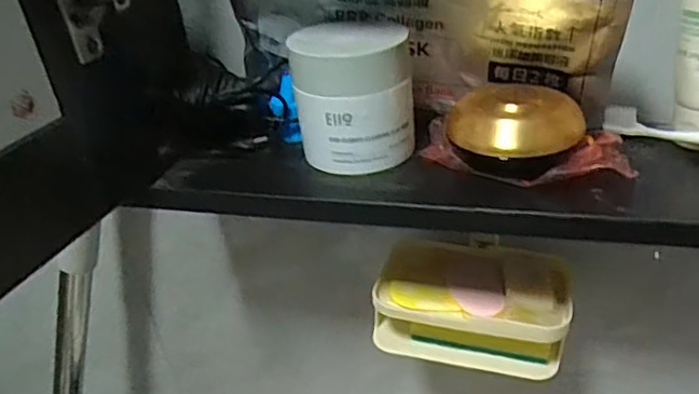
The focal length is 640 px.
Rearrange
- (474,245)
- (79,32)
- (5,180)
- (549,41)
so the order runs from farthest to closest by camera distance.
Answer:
(474,245)
(549,41)
(79,32)
(5,180)

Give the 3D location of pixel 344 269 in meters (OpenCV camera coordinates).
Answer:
(-0.004, 0.070, 0.616)

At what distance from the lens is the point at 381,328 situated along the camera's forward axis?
1.519 feet

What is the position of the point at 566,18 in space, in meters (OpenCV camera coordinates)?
(0.126, -0.103, 0.365)

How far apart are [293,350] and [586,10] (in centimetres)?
41.7

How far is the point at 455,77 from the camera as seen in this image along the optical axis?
1.391 ft

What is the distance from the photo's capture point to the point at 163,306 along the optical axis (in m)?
0.637

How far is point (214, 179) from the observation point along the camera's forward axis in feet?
1.342

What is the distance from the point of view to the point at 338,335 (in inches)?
24.75

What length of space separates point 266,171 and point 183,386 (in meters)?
0.379

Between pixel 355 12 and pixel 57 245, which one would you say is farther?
pixel 355 12

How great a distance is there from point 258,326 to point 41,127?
1.085ft

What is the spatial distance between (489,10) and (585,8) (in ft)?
0.180

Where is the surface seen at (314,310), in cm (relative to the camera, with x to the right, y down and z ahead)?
(-3.3, 11.1, 62.0)

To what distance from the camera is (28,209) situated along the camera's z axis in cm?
32.2

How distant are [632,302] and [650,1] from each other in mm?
284

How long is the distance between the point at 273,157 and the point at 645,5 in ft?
0.822

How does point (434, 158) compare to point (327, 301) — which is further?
point (327, 301)

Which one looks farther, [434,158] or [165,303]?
[165,303]

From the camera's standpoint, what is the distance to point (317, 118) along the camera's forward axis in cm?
37.9

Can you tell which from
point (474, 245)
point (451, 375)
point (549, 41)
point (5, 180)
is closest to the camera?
point (5, 180)

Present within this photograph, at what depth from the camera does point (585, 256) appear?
0.530 m

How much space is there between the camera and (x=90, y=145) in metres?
0.356
